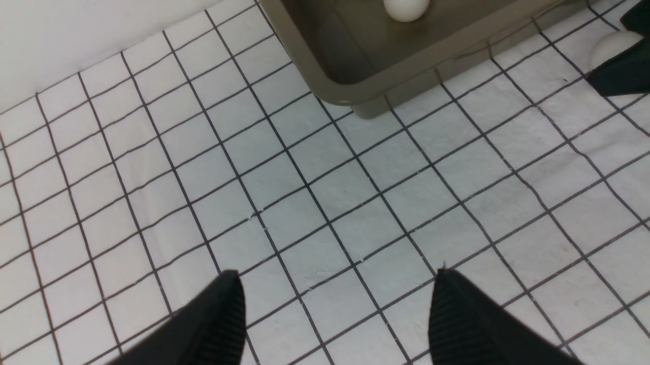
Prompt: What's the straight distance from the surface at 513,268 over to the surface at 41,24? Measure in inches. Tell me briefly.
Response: approx 17.2 inches

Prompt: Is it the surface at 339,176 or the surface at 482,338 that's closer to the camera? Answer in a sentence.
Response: That would be the surface at 482,338.

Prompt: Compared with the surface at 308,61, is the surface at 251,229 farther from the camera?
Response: Yes.

